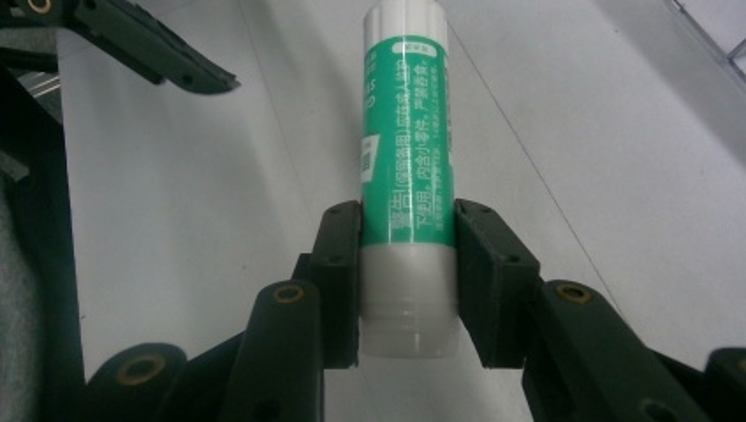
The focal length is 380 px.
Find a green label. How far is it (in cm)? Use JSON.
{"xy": [405, 160], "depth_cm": 7.9}
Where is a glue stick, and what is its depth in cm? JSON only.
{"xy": [407, 252], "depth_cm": 7.7}
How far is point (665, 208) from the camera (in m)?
0.137
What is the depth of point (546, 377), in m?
0.064
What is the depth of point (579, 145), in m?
0.150
